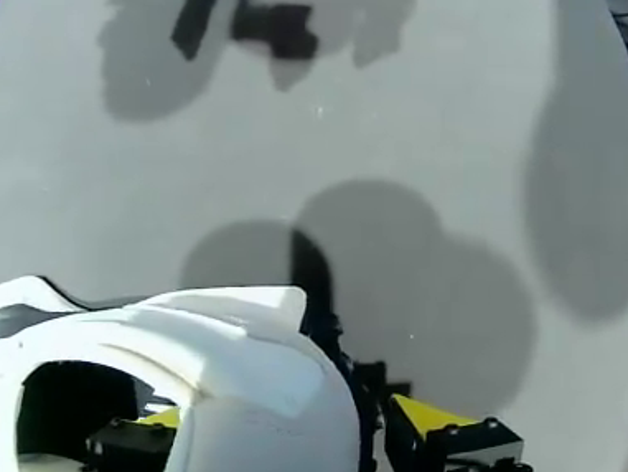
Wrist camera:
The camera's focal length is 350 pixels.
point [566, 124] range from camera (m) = 0.166
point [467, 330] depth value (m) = 0.155
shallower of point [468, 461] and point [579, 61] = point [468, 461]
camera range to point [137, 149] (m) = 0.165
